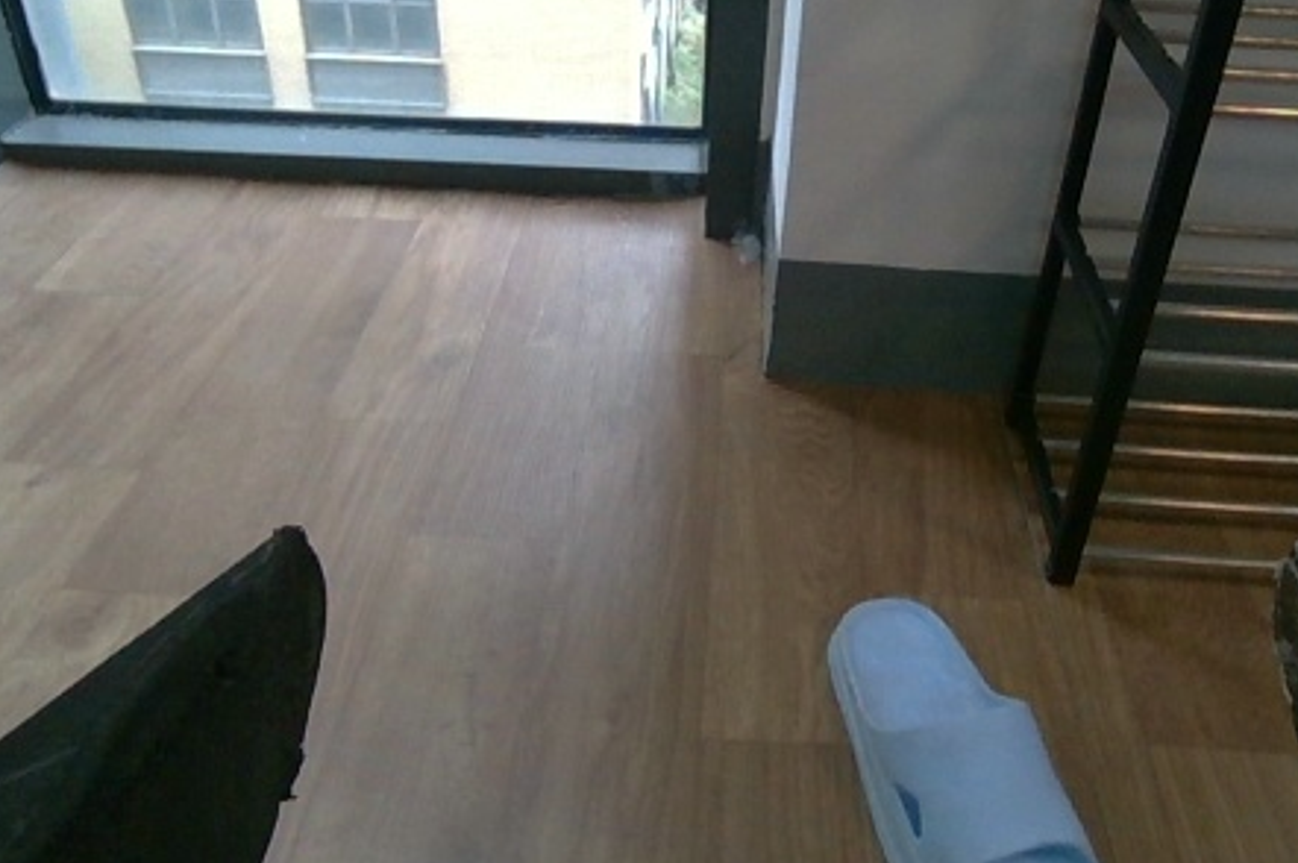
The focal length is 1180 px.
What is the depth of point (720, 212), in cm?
112.4
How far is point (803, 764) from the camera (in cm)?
67.5
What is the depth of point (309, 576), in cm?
9.7
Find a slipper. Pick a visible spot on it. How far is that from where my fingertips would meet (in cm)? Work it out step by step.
Where the fingertips would meet: at (786, 568), depth ≈ 10.2 cm
Slipper: at (988, 849), depth ≈ 58.0 cm
Forward = object depth - fingertip depth = 58.0 - 10.2 = 47.8 cm
Right of the fingertips ≈ 14.3 cm
Down from the fingertips ≈ 24.2 cm
Straight-line distance = √(forward² + right² + down²) = √(47.8² + 14.3² + 24.2²) = 55.5 cm
